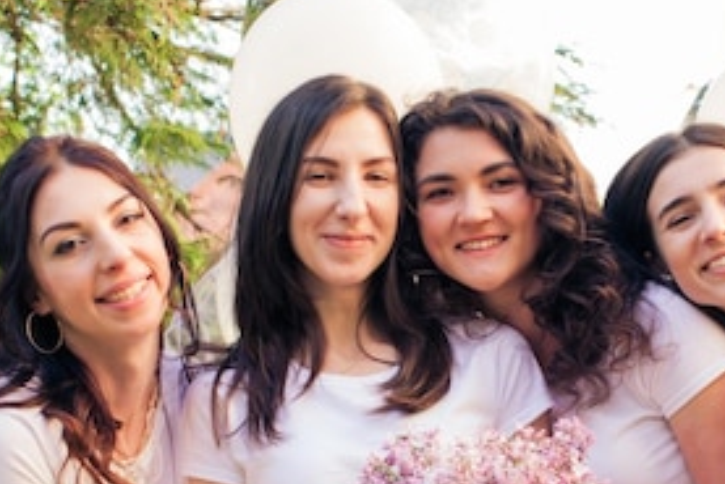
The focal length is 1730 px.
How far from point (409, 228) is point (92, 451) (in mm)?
695

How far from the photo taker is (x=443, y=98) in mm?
3208

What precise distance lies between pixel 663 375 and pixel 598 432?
0.50 feet

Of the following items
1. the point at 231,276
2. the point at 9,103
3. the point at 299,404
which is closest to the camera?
the point at 299,404

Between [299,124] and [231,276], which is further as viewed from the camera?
[231,276]

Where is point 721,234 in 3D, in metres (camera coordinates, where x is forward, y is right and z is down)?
(2.95, 0.62, -0.01)

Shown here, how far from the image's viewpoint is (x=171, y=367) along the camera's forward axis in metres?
3.20

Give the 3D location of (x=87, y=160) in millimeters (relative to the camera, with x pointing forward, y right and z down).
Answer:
(3067, -478, -140)

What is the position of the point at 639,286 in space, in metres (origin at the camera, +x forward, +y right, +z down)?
(3.11, 0.50, 0.08)

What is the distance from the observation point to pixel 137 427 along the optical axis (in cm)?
309

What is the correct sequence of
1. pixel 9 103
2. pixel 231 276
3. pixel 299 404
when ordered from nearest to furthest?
pixel 299 404, pixel 231 276, pixel 9 103

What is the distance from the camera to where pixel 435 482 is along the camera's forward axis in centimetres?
230

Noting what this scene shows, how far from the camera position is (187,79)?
5.23 meters

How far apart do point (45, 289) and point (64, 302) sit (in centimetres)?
5

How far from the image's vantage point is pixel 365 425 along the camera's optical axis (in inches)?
113

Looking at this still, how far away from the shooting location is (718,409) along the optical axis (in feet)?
9.62

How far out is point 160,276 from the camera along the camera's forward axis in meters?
3.05

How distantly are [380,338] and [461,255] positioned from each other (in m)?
0.21

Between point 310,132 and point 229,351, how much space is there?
0.42 metres

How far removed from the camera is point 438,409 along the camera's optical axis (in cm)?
289

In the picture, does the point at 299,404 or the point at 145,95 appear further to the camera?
the point at 145,95

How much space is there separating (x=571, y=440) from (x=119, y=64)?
263cm
